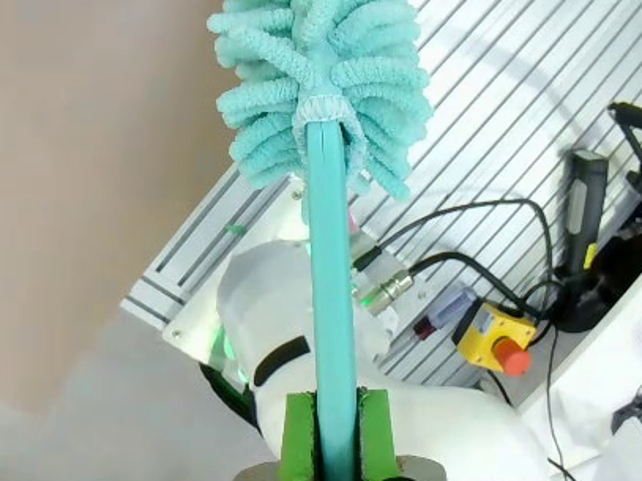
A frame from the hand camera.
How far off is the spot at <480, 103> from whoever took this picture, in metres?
About 0.621 m.
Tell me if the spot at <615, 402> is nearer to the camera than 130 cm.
yes
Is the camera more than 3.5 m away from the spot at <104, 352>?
no
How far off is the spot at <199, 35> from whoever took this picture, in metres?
Maybe 0.391 m.
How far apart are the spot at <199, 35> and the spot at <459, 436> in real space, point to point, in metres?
Roughly 0.322 m in a straight line.
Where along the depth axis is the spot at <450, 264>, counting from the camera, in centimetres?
69.2 cm, roughly.
